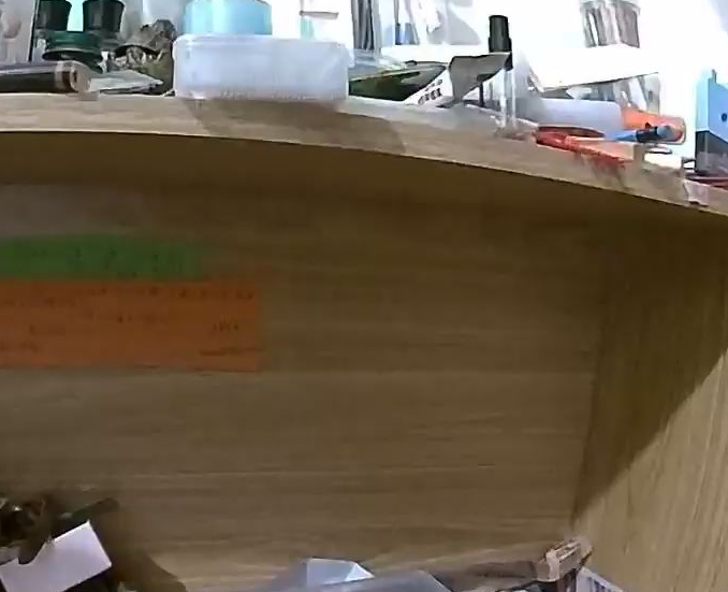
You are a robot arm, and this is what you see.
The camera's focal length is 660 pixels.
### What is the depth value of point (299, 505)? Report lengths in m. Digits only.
0.493

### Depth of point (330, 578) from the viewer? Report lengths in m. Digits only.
0.495

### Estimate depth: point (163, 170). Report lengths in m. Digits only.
0.346

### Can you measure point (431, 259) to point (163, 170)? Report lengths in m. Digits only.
0.237

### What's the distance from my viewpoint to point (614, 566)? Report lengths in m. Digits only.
0.528

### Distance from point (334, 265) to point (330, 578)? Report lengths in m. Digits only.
0.247

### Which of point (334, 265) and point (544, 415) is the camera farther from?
point (544, 415)

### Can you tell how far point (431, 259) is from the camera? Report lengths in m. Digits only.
0.516

